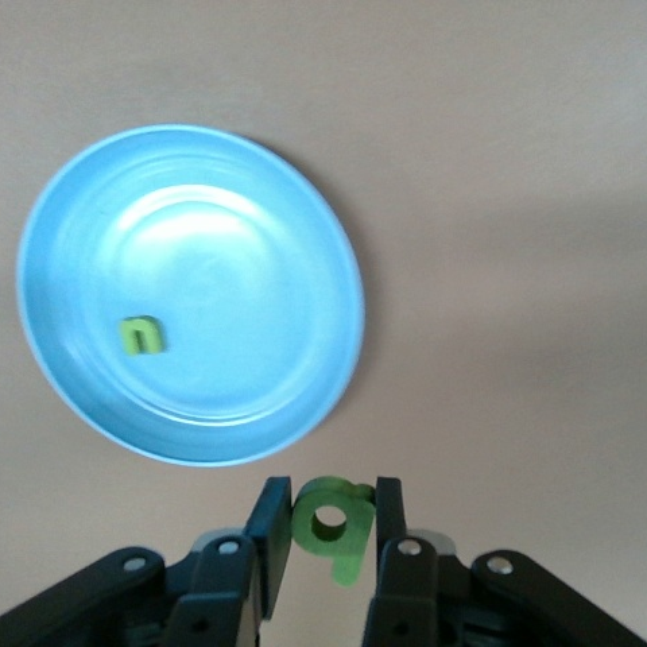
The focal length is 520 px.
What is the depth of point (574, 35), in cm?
27.6
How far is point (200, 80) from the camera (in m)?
0.290
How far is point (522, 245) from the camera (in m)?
0.305
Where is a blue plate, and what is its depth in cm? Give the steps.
Pixel: (190, 290)
Edges: (19, 295), (361, 295)
Apparent size = 361 - 19 = 342 px
Actual size ≈ 19.6 cm
Depth = focal length × actual size / apparent size = 520 × 19.6 / 342 = 29.8 cm
